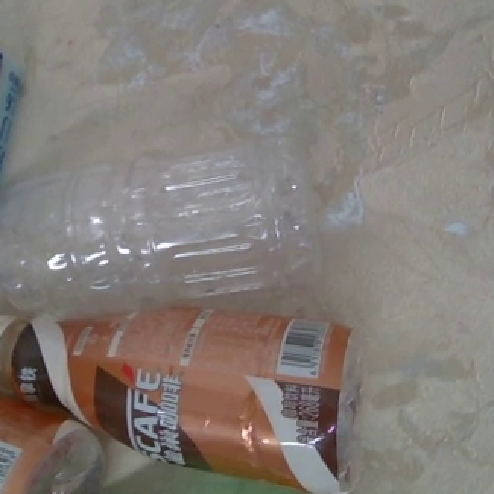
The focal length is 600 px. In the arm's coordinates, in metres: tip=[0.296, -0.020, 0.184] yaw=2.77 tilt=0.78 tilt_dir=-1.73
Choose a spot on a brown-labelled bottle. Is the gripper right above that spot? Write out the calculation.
Brown-labelled bottle: at (181, 391)
Where the gripper would land: (284, 362)
Offset right in the image ≈ -0.036 m
Offset up in the image ≈ -0.010 m
Image right, in the arm's axes = (cos(yaw), sin(yaw)) = (cos(2.77), sin(2.77)) = (-0.932, 0.363)
Image up, in the arm's axes = (-sin(yaw), cos(yaw)) = (-0.363, -0.932)
Move = offset right · image right + offset up · image up = -0.036 · (-0.932, 0.363) + (-0.010) · (-0.363, -0.932) = (0.037, -0.004) m
New position = tip + move = (0.296, -0.020) + (0.037, -0.004) = (0.333, -0.024) m
Length of the move = √(0.037² + (-0.004)²) = 0.037 m
Lined up (within 0.02 m)? 0.037 ≥ 0.02, so no
